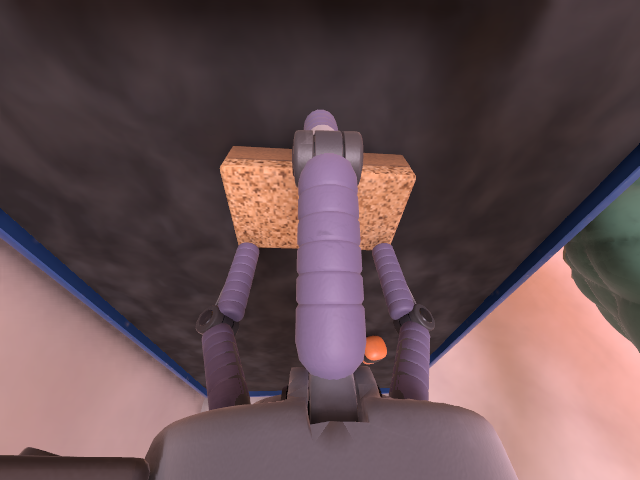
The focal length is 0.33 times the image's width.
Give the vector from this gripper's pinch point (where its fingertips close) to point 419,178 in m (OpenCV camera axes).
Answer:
(0.072, -0.034, 0.031)

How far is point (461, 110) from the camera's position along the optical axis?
0.132m

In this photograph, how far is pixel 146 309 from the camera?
27.2cm

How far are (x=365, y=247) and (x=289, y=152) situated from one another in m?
0.083

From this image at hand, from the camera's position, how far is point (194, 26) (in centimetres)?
10.5

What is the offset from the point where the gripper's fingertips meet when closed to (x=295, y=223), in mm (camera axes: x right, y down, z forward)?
(-14, -1, 19)

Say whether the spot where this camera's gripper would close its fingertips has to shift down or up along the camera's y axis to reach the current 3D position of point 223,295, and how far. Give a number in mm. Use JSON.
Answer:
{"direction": "down", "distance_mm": 38}

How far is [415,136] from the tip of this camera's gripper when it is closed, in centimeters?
8.2

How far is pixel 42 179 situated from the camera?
0.507ft

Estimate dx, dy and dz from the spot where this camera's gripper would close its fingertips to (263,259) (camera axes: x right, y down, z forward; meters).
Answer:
(-0.052, 0.028, 0.086)

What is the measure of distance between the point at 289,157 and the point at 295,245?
60 millimetres

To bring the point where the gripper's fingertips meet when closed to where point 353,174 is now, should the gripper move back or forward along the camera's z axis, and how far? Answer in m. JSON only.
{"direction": "back", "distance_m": 0.080}

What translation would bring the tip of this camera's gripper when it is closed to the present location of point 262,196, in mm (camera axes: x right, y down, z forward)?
(-32, -16, 4)

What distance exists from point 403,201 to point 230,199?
10.4cm

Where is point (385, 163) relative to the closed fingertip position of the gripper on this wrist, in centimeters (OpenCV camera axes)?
(4.0, -3.6, 0.5)

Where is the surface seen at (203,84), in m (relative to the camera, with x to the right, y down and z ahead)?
(-0.061, -0.081, 0.120)

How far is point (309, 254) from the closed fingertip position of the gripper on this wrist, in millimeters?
87

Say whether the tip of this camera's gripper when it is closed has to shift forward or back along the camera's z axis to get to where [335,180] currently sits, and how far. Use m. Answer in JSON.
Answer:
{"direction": "back", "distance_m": 0.083}

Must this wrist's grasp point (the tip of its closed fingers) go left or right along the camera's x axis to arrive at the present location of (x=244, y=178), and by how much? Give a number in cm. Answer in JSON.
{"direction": "left", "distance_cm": 4.0}

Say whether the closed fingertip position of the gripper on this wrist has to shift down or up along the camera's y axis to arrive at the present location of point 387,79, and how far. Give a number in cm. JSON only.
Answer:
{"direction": "up", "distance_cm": 7.5}
